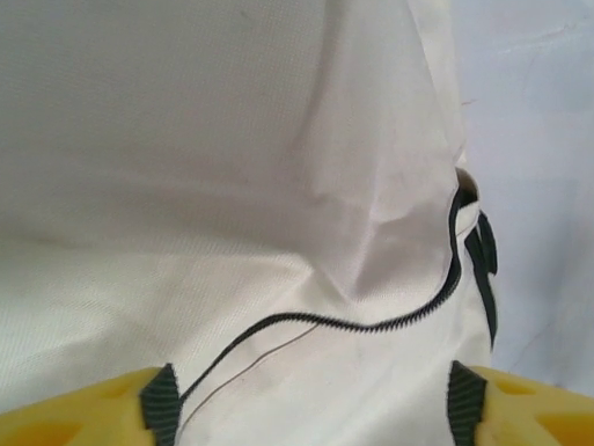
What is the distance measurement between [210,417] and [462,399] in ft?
0.42

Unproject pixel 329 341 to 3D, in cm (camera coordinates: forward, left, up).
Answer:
(21.7, -1.6, -5.6)

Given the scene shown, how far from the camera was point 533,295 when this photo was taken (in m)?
0.42

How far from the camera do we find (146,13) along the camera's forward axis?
6.43 inches

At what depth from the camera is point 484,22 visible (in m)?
0.33

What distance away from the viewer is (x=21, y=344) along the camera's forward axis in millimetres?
129

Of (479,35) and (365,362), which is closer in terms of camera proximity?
(365,362)

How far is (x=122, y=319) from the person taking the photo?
142 mm

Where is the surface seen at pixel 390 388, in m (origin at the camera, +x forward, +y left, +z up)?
(0.251, -0.052, -0.092)

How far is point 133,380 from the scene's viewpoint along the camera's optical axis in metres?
0.08

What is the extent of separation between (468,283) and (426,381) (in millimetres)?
66

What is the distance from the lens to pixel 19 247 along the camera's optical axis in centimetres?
13.5

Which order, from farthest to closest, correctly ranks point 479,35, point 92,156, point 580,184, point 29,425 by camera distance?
point 580,184
point 479,35
point 92,156
point 29,425

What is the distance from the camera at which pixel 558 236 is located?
43.2 centimetres

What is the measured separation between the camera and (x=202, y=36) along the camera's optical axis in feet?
0.56

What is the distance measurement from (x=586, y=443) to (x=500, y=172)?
32.6 centimetres

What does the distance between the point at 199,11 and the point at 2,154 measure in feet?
0.29

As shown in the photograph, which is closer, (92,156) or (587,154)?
(92,156)

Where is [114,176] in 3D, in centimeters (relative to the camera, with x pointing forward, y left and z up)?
(15.0, 6.0, 1.5)

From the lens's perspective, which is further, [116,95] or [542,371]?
[542,371]

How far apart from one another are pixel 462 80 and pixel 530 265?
19.0cm

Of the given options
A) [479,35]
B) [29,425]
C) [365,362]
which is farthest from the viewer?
[479,35]

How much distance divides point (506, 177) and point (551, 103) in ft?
0.30
